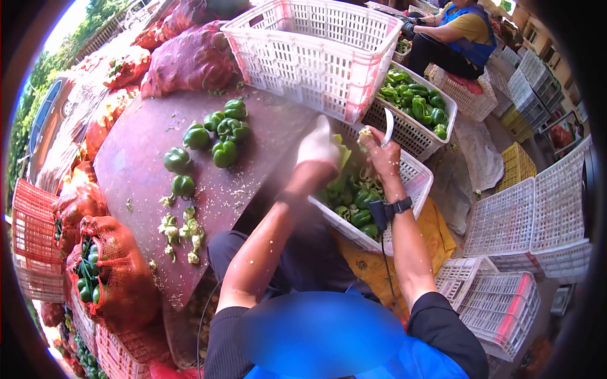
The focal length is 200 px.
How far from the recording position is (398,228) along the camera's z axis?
38.2 cm

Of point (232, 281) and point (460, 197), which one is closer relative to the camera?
point (232, 281)

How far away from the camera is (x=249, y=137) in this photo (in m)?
0.609

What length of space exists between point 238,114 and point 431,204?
944 millimetres

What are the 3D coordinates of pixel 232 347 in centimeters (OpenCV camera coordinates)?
(-10.1, 22.7, 20.6)

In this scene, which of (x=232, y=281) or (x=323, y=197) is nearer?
(x=232, y=281)

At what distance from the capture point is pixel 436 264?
28.04 inches

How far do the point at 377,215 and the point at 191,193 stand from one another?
550 mm

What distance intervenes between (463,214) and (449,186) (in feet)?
0.581

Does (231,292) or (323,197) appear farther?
(323,197)

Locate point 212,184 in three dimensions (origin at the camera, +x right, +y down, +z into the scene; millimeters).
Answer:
(-282, -30, 582)

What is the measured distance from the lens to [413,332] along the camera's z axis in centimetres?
23.8

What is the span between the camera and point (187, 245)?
1.767 feet

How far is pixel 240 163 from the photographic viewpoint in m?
0.597

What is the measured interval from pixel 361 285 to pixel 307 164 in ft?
1.042

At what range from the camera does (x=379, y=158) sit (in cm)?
40.1

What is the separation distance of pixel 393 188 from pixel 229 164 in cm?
45.6

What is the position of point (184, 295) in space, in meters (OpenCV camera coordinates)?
(-0.387, 0.341, 0.500)

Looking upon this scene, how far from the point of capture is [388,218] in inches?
15.24

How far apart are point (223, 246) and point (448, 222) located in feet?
3.343

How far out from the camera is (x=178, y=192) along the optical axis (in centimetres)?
52.7
